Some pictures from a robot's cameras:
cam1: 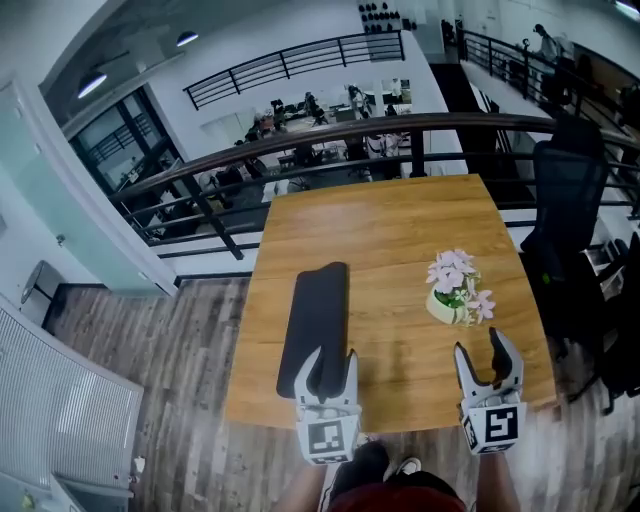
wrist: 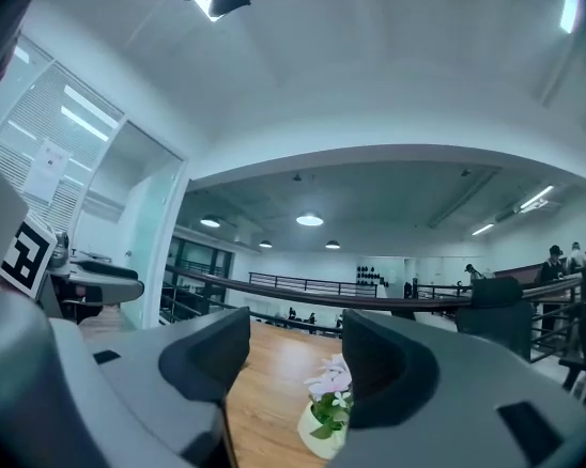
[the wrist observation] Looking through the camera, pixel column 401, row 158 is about 1.25 m away.
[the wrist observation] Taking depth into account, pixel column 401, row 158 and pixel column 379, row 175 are 2.54 m apart.
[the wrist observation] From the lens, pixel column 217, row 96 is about 2.15 m away.
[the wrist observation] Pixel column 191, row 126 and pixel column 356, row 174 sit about 3.43 m from each other.
